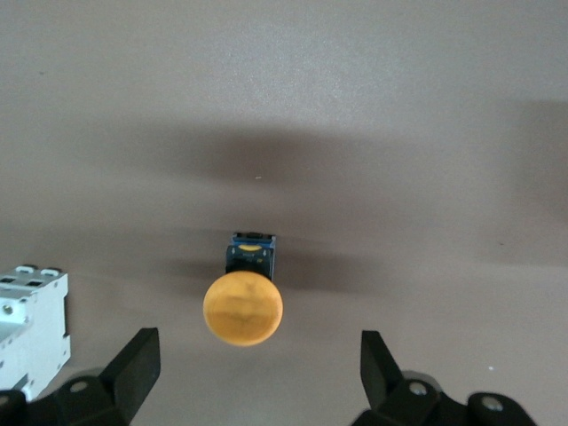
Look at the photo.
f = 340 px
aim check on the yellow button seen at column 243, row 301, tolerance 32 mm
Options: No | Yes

Yes

